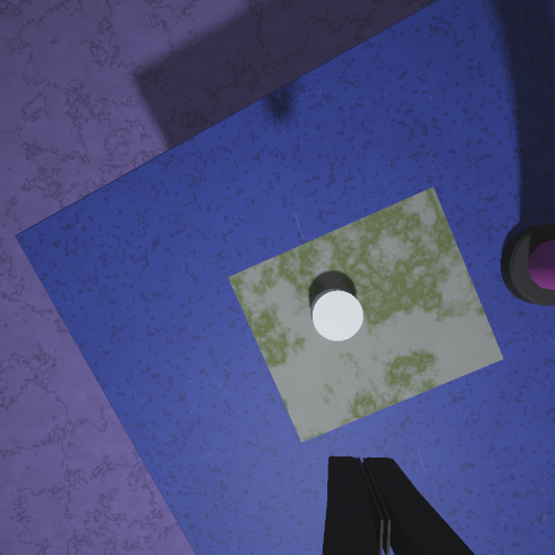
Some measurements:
- The spot at pixel <312, 18> vs the cap near <336, 314>, which is nearer the lens?
1) the spot at pixel <312, 18> 2) the cap near <336, 314>
- 2) the cap near <336, 314>
- distance from the spot at pixel <492, 9> to the cap near <336, 314>?
1) 61cm 2) 37cm 3) 14cm 4) 23cm
- 2) 37cm
- Can you tell how far the spot at pixel <257, 357> is from the camera?
1) 42cm 2) 22cm
- 1) 42cm
- The spot at pixel <444, 267> to the spot at pixel <189, 347>, how far?
1) 31cm 2) 20cm 3) 13cm
- 1) 31cm
- The spot at pixel <228, 198> — depth?
1) 26cm 2) 17cm 3) 65cm 4) 41cm
- 4) 41cm
